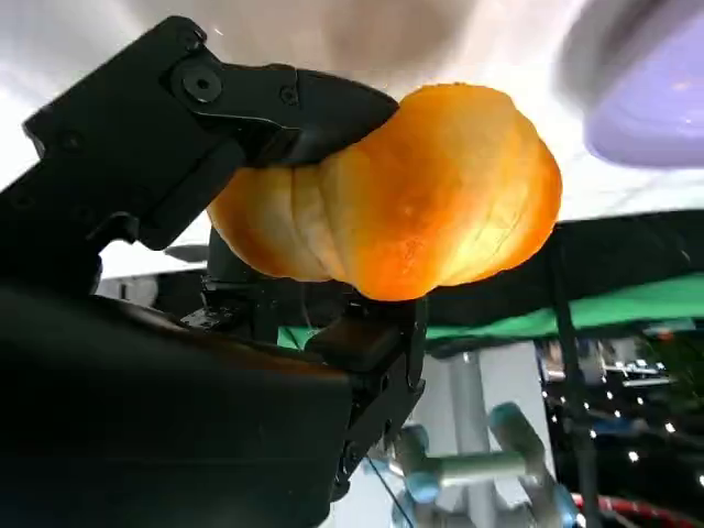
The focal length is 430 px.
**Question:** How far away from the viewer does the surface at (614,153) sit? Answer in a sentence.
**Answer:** The camera depth at the surface at (614,153) is 0.211 meters.

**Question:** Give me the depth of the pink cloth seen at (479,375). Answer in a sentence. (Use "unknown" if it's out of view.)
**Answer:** unknown

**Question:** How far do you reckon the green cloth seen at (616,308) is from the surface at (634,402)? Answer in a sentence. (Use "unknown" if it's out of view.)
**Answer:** The green cloth seen at (616,308) and the surface at (634,402) sit about 4.216 meters from each other.

